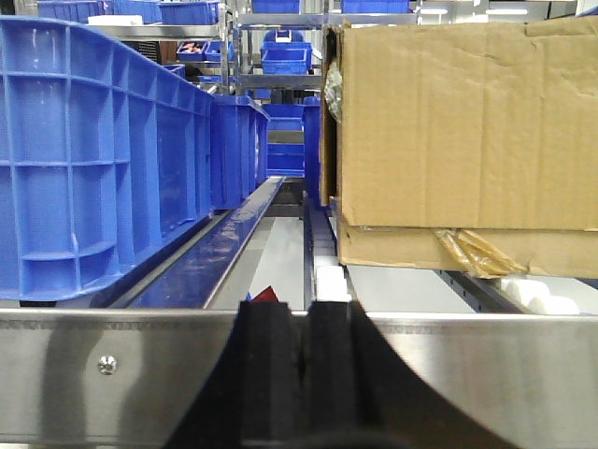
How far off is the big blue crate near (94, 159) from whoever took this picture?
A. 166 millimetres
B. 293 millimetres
B

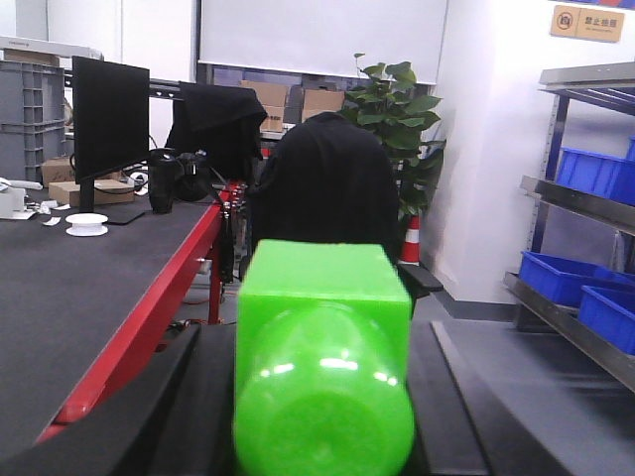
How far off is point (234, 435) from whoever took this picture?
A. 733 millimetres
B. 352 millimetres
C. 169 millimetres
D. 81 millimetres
D

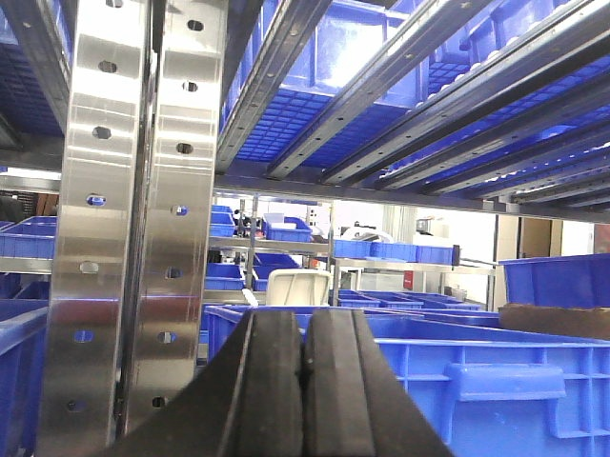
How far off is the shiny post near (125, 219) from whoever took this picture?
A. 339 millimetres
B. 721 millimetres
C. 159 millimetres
A

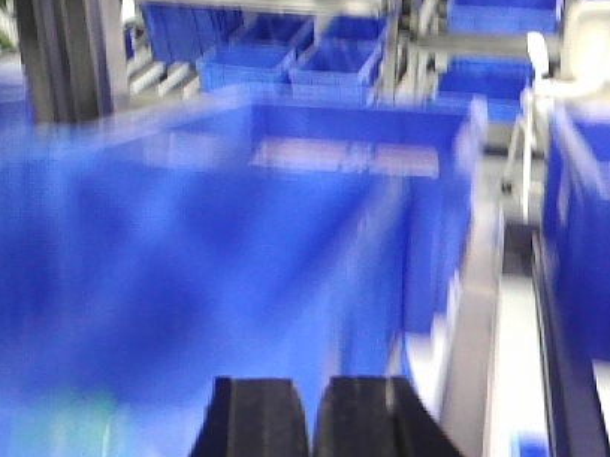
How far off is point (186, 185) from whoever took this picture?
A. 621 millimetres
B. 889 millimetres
A

